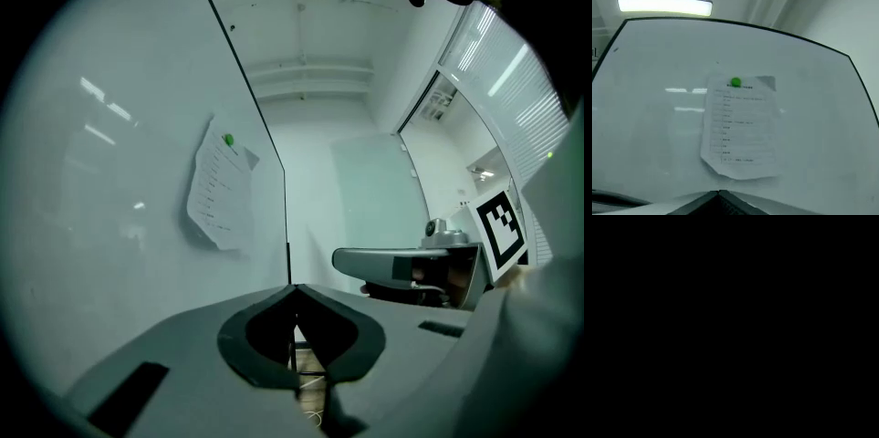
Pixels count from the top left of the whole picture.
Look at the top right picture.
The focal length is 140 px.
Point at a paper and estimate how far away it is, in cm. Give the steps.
Location: (741, 128)
Endpoints: (702, 127), (778, 127)
Span in the image = 778 − 702 = 76 px
Actual span ≈ 20.7 cm
Depth = focal length × actual span ÷ span in the image = 140 × 20.7 ÷ 76 = 38.1 cm
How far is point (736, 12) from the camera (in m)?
2.118
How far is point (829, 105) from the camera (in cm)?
44.0
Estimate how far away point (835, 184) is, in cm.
33.3
